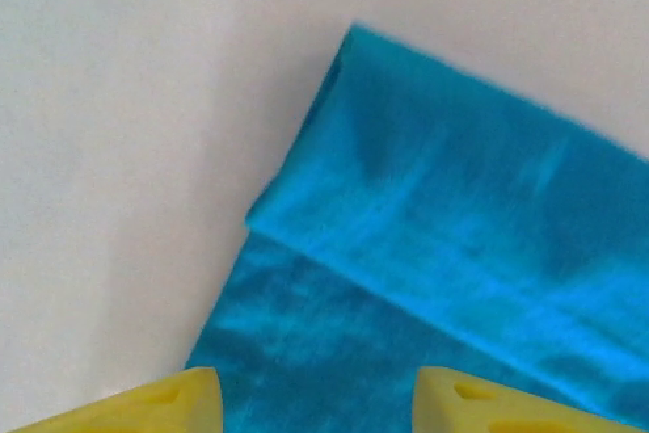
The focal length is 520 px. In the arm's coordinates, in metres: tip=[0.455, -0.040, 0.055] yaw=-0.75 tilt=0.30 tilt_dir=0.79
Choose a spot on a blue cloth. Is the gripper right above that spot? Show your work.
Blue cloth: at (442, 222)
Going straight down, the gripper lands at: (314, 326)
Gap right in the picture ≈ 0.027 m
Gap up in the picture ≈ 0.028 m
Picture right, in the arm's axes = (cos(yaw), sin(yaw)) = (cos(-0.75), sin(-0.75)) = (0.732, -0.682)
Picture up, in the arm's axes = (-sin(yaw), cos(yaw)) = (0.682, 0.732)
Move = gap right * picture right + gap up * picture up = 0.027 * (0.732, -0.682) + 0.028 * (0.682, 0.732) = (0.039, 0.002) m
New position = tip + move = (0.455, -0.040) + (0.039, 0.002) = (0.494, -0.038) m
Distance to move = sqrt(0.039^2 + 0.002^2) = 0.039 m
Lined up (within 0.02 m)? 0.039 >= 0.02, so no
